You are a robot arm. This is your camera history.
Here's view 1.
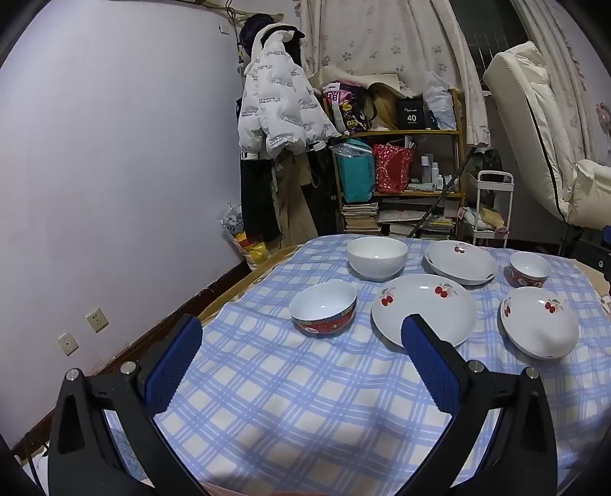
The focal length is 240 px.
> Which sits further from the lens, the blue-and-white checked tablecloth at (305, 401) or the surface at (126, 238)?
The surface at (126, 238).
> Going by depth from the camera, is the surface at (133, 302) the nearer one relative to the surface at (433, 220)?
Yes.
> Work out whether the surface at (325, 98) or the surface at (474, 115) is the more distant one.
The surface at (325, 98).
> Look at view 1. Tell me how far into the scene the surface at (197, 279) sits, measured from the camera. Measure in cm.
121.4 cm.
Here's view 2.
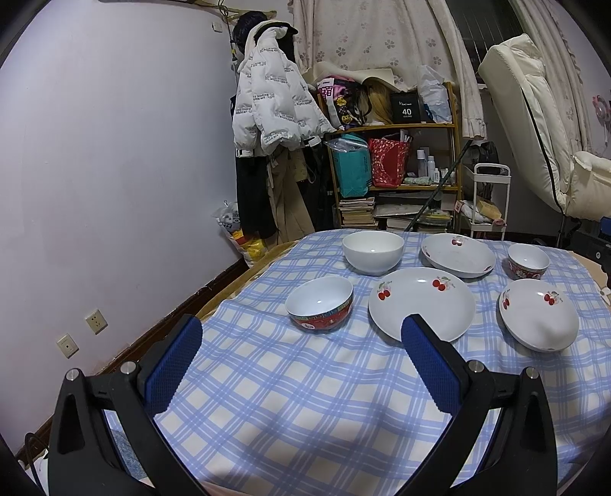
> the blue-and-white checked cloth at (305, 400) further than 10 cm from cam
Yes.
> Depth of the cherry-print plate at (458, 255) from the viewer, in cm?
47.6 cm.
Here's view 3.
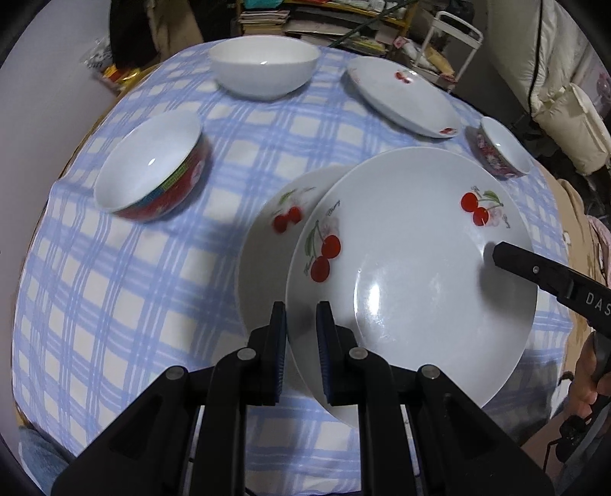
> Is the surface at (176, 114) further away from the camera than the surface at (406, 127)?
No.
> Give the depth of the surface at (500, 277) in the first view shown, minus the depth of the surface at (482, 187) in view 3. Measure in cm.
25.0 cm.
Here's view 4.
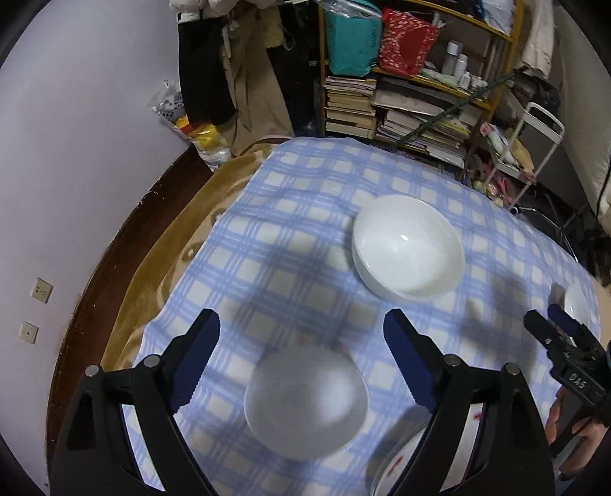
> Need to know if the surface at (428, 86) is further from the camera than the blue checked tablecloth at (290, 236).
Yes.
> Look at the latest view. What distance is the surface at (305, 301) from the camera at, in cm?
26.5 cm.
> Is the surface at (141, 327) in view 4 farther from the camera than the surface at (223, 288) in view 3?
Yes.
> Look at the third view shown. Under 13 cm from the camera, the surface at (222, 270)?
No.
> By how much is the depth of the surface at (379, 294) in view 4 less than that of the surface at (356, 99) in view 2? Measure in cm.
78.3 cm.
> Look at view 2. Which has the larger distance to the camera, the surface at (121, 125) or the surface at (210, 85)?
The surface at (210, 85).
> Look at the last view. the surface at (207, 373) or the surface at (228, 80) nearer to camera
The surface at (207, 373).
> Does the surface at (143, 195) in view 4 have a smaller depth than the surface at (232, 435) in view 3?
No.
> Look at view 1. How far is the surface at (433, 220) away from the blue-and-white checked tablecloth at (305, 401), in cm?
116.3 cm.
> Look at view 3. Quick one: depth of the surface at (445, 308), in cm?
14.3 cm.
